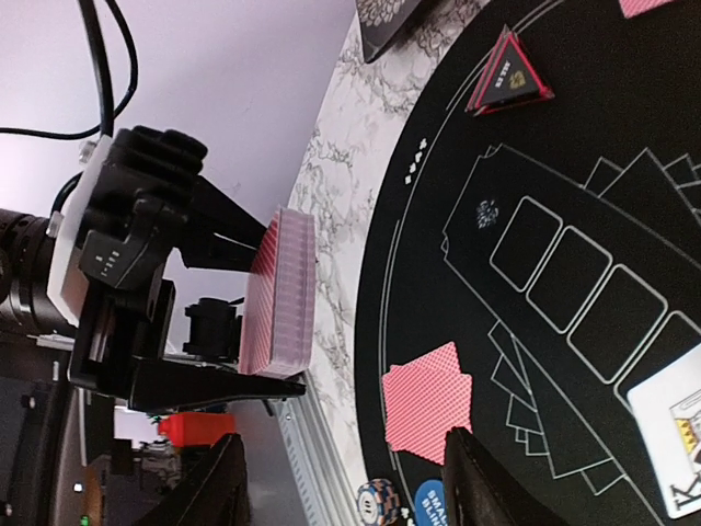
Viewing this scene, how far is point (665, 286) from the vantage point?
117mm

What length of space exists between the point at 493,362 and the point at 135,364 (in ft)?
0.60

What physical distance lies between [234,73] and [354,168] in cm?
28.0

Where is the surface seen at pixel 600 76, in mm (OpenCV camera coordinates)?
(136, -96, 149)

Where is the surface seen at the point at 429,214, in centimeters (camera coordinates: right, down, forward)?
(6.6, -3.4, 27.4)

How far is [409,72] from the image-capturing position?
328 mm

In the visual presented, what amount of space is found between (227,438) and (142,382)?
0.06 metres

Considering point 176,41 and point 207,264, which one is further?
point 176,41

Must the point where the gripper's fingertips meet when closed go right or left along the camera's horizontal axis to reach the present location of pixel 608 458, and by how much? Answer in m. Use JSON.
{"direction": "right", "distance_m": 0.118}

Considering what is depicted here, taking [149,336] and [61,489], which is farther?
[61,489]

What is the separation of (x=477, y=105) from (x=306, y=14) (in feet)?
1.30

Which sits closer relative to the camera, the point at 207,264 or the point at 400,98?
the point at 207,264

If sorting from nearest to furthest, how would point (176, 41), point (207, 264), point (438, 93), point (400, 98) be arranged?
1. point (207, 264)
2. point (438, 93)
3. point (400, 98)
4. point (176, 41)

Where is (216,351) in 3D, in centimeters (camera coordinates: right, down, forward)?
(-16.2, 11.8, 46.2)

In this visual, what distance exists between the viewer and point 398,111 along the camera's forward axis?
13.35 inches

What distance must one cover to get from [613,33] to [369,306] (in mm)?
280

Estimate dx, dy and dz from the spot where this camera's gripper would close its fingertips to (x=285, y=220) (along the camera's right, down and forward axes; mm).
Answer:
(-23, -67, 52)

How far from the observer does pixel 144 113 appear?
519mm

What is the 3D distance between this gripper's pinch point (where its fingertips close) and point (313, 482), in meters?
0.36

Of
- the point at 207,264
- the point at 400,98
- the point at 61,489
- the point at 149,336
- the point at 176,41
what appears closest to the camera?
the point at 149,336

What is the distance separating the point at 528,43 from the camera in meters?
0.20

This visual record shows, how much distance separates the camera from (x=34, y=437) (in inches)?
129.49

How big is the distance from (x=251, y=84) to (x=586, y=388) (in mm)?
575

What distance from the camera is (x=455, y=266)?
0.796 ft

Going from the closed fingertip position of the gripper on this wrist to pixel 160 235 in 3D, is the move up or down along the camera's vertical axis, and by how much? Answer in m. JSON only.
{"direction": "up", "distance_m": 0.058}

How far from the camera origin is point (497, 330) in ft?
0.66

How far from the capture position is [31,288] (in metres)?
0.13
